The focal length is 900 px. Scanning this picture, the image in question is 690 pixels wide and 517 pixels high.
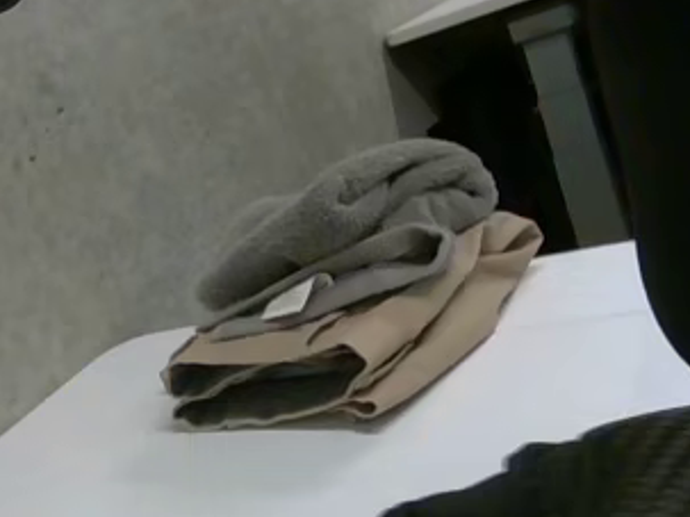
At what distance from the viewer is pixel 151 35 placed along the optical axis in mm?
1084

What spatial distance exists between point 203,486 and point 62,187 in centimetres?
46.3

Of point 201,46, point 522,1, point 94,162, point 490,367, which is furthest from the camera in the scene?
point 522,1

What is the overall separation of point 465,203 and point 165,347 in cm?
35.8

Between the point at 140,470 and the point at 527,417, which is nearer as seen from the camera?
the point at 527,417

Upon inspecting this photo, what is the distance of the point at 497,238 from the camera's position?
0.659m

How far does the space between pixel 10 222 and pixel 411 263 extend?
0.440m

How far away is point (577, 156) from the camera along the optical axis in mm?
1789

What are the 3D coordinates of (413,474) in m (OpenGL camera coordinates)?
(0.035, -0.115, -0.479)

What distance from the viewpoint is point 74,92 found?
0.940 m

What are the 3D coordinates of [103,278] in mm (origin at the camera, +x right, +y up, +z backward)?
(-257, -22, -931)

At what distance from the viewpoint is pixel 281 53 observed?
136.7cm

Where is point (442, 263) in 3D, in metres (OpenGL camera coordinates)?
(0.061, -0.003, -0.579)

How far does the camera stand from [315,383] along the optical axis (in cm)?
57.2

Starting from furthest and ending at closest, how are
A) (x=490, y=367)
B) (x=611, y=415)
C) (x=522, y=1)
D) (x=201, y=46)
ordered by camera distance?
(x=522, y=1) → (x=201, y=46) → (x=490, y=367) → (x=611, y=415)

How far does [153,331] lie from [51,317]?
0.154 metres

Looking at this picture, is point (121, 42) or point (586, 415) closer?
point (586, 415)

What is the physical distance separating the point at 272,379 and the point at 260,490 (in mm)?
100

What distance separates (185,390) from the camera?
607mm

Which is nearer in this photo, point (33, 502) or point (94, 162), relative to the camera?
point (33, 502)

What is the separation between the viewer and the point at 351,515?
0.459 metres

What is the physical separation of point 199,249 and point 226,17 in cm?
36.2

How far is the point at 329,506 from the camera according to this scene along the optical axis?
18.73 inches
